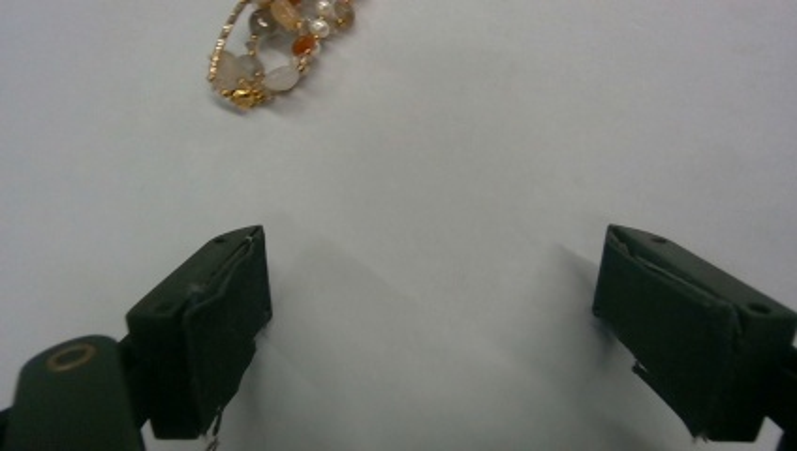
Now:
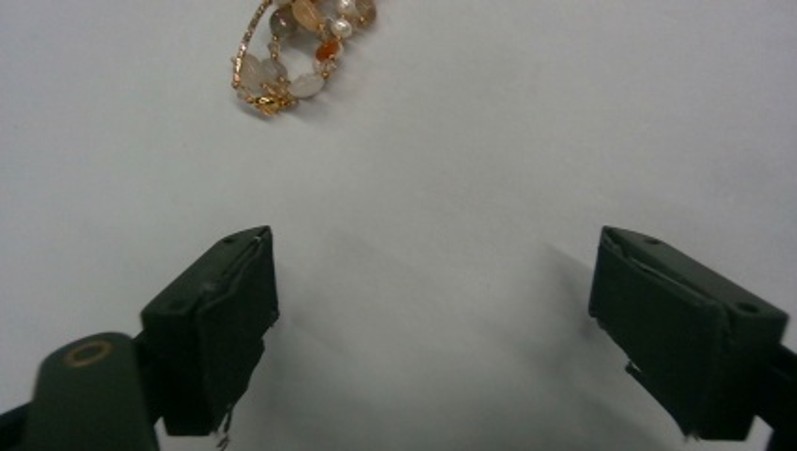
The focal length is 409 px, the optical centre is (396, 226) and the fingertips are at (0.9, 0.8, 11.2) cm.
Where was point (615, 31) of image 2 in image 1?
[586, 36]
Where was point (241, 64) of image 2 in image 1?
[218, 60]
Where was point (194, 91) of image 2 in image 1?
[170, 86]
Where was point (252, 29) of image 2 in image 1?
[230, 25]
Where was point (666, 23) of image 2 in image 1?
[635, 30]
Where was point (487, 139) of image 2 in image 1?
[463, 134]
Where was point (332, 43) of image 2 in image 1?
[308, 38]
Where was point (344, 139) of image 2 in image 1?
[319, 133]
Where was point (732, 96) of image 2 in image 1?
[702, 96]
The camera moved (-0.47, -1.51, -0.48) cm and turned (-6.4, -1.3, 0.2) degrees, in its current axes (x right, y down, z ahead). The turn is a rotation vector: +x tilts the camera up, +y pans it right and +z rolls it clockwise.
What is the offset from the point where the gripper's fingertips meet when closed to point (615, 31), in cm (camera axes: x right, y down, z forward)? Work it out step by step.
Match in image 1: (586, 36)
Lens distortion: small
Without the rotation = (586, 36) rotated by (6.4, 1.3, -0.2) degrees = (609, -26)
Parallax in y = -26 - 31 = -57 px
Pixels from centre = -26 - 226 = -252 px
Depth = (focal length * move down - pixels from centre * move ahead) / parallax = (409 * (-1.51) - (-252) * (-0.48)) / (-57) = (-617.59 - 120.96) / (-57) = -738.55 / (-57) = 13.0 cm
Right of the camera = (x - centre x) * depth / focal length = (615 - 396) * 13.0 / 409 = 7.0 cm
Down from the camera = (y - centre y) * depth / focal length = (31 - 226) * 13.0 / 409 = -6.2 cm
Offset = (right, down, depth) - fingertips = (7.0, -6.2, 13.0) - (0.9, 0.8, 11.2) = (6.1, -7.0, 1.8) cm
Between the fingers? no
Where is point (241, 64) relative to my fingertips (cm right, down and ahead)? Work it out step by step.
Match in image 1: (218, 60)
Lens distortion: small
Without the rotation = (218, 60) rotated by (6.4, 1.3, -0.2) degrees = (219, 7)
Parallax in y = 7 - 64 = -57 px
Pixels from centre = 7 - 226 = -219 px
Depth = (focal length * move down - pixels from centre * move ahead) / parallax = (409 * (-1.51) - (-219) * (-0.48)) / (-57) = (-617.59 - 105.12) / (-57) = -722.71 / (-57) = 12.7 cm
Right of the camera = (x - centre x) * depth / focal length = (241 - 396) * 12.7 / 409 = -4.8 cm
Down from the camera = (y - centre y) * depth / focal length = (64 - 226) * 12.7 / 409 = -5.0 cm
Offset = (right, down, depth) - fingertips = (-4.8, -5.0, 12.7) - (0.9, 0.8, 11.2) = (-5.7, -5.8, 1.5) cm
Between the fingers? no
